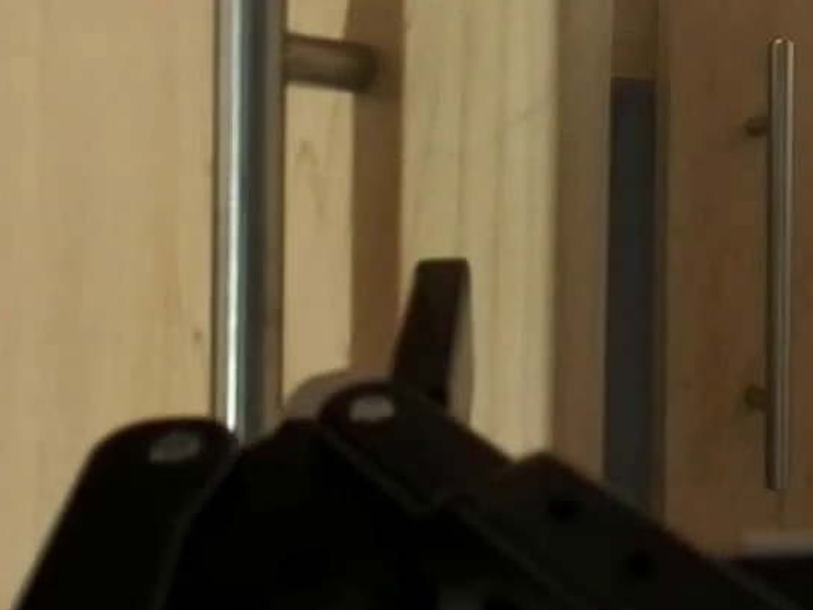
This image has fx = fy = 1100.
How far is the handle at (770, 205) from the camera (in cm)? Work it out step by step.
True size ~ 20.2 cm
Edges: (769, 487), (771, 42)
Apparent size = sqrt((771 - 769)**2 + (487 - 42)**2) = 445 px
Depth = focal length * true size / apparent size = 1100 * 20.2 / 445 = 49.9 cm
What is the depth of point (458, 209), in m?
0.204
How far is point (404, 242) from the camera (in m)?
0.211
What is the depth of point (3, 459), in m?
0.277
